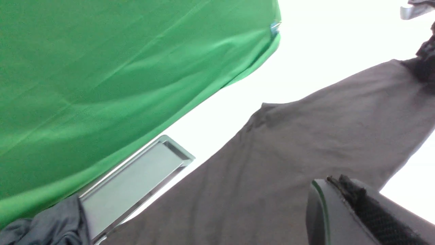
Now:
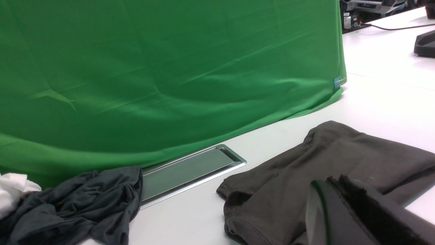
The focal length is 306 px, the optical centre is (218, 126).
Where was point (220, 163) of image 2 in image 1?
[169, 166]
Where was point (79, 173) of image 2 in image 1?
[4, 225]
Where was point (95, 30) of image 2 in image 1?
out of view
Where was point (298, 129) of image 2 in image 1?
[242, 100]
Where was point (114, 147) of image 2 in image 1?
[36, 182]
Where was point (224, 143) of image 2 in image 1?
[166, 132]
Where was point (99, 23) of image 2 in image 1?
out of view
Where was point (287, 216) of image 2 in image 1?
[254, 234]
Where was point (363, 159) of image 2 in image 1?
[316, 137]
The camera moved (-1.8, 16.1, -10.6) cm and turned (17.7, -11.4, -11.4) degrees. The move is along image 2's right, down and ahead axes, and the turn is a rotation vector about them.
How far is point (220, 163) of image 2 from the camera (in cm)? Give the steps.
Same point in image 1: (169, 166)
Lens distortion: small
With the camera's turn undone = (169, 166) rotated by (-17.7, 11.4, 11.4) degrees = (211, 262)
Shift in y = 262 − 163 = 99 px
Pixels from centre = 262 − 126 = 136 px
Depth = (focal length × move down − pixels from centre × move ahead) / shift = (306 × 16.1 − 136 × (-10.6)) / 99 = (4926.6 − (-1441.6)) / 99 = 6368.2 / 99 = 64.3 cm
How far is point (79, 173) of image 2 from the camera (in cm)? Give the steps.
Same point in image 1: (4, 225)
Lens distortion: small
With the camera's turn undone = (4, 225) rotated by (-17.7, 11.4, 11.4) degrees = (40, 281)
Shift in y = 281 − 173 = 108 px
Pixels from centre = 281 − 126 = 155 px
Depth = (focal length × move down − pixels from centre × move ahead) / shift = (306 × 16.1 − 155 × (-10.6)) / 108 = (4926.6 − (-1643)) / 108 = 6569.6 / 108 = 60.8 cm
